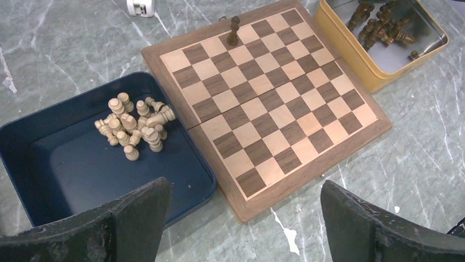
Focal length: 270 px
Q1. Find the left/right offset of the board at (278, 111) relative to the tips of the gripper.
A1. Right 4 cm

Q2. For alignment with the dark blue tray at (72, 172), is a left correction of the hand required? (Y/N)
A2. Y

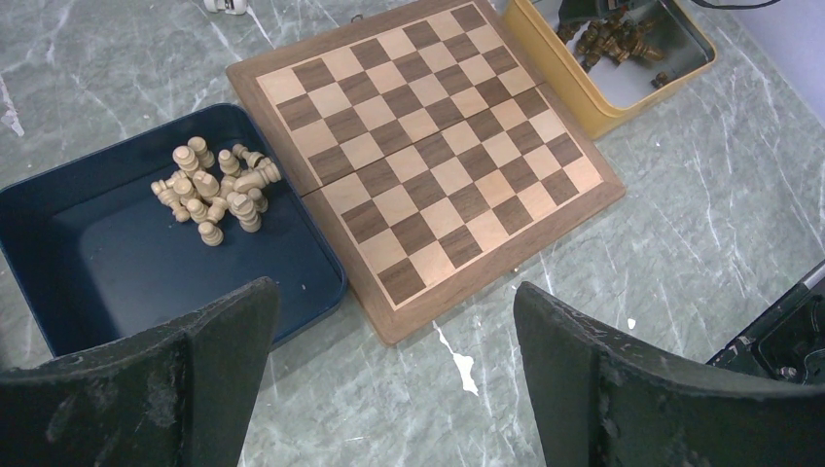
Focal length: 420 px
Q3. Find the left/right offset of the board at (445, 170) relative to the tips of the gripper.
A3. Right 4 cm

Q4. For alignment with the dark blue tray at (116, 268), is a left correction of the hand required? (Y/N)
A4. Y

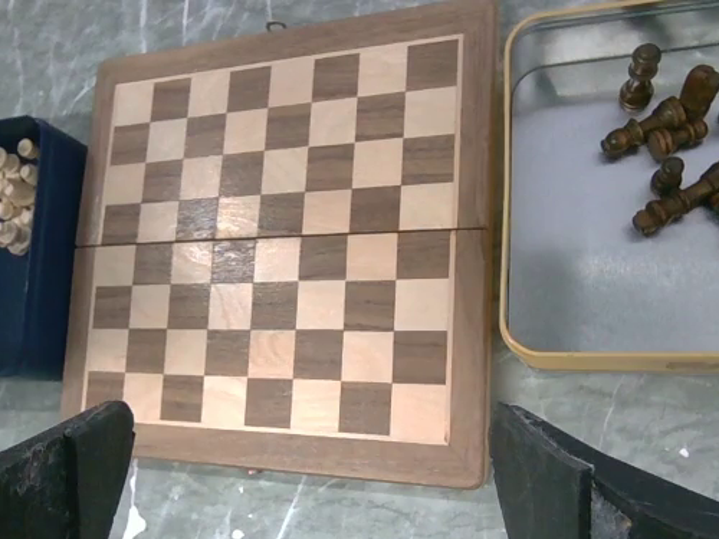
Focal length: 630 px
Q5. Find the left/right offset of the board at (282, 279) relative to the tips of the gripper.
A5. Left 3 cm

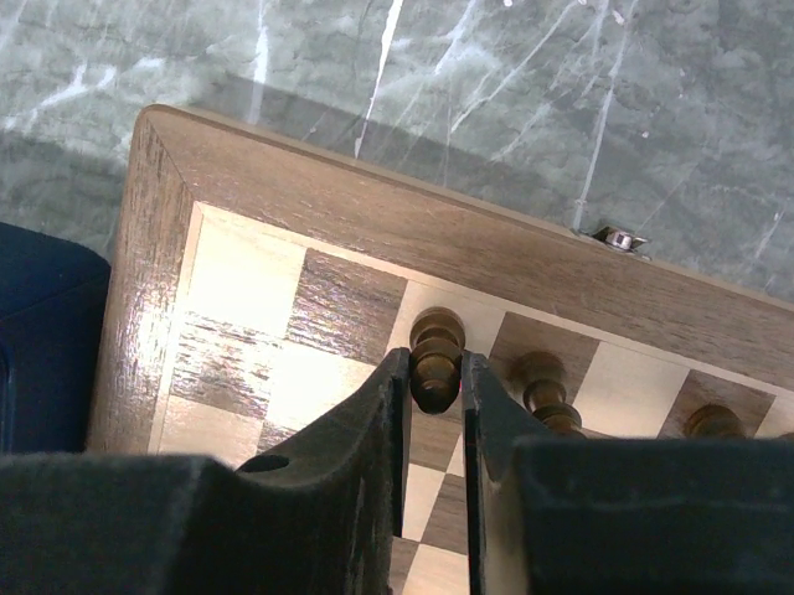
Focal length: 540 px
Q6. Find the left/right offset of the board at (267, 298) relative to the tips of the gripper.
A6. Left 5 cm

